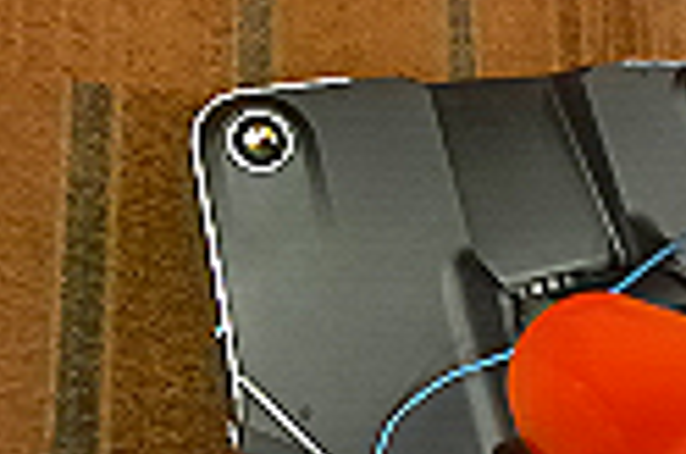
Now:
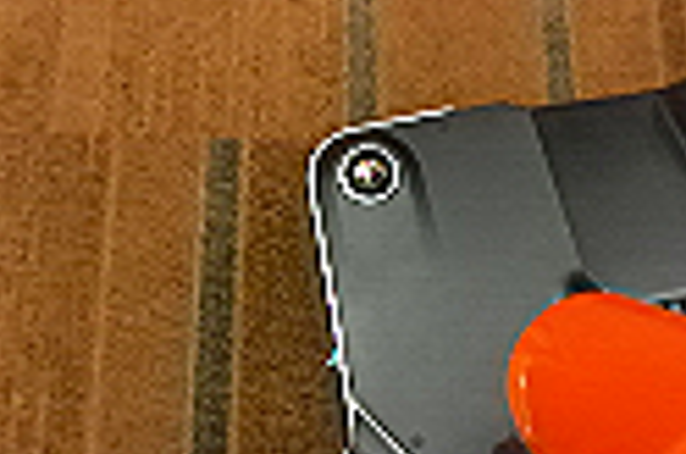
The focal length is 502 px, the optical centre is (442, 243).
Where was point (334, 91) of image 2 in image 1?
[224, 42]
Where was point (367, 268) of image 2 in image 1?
[259, 240]
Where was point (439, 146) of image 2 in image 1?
[335, 116]
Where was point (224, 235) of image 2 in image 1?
[92, 194]
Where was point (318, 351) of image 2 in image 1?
[201, 321]
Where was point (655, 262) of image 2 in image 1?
[538, 241]
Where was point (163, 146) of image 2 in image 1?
[13, 87]
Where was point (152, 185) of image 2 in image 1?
[0, 131]
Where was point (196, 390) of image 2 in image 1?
[60, 363]
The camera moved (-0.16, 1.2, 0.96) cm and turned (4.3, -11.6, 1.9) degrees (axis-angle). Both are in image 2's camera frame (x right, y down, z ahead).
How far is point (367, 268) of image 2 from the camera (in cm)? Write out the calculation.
Same point in image 1: (259, 240)
Lens distortion: small
With the camera's turn undone = (259, 240) rotated by (-4.3, 11.6, -1.9) degrees = (368, 281)
Disparity in y = 281 - 268 = 13 px
Pixels from centre = 281 - 243 = 38 px
Depth = (focal length * move down - pixels from centre * move ahead) / disparity = (502 * 1.2 - 38 * 0.96) / 13 = (602.4 - 36.48) / 13 = 565.92 / 13 = 43.5 cm
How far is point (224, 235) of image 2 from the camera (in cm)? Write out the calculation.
Same point in image 1: (92, 194)
Lens distortion: small
With the camera's turn undone = (92, 194) rotated by (-4.3, 11.6, -1.9) degrees = (226, 244)
Disparity in y = 244 - 235 = 9 px, too small to triangulate
Depth ≈ 69.9 cm
